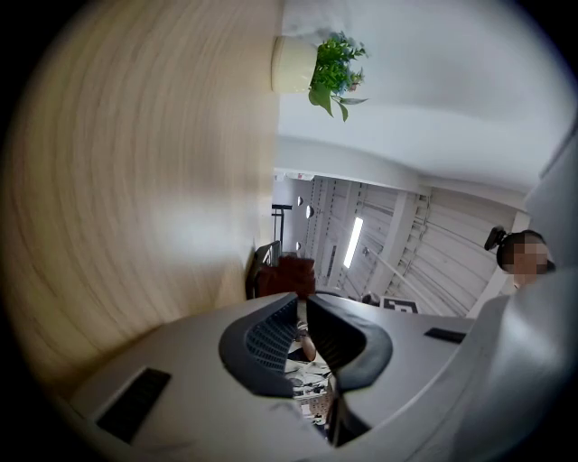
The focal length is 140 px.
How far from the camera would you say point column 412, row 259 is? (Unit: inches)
72.9
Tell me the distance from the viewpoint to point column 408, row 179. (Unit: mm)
1370
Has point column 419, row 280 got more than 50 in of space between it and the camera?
Yes.
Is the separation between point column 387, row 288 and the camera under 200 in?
Yes.
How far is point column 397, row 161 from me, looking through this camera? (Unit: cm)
115.6
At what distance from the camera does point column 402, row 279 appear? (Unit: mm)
1667
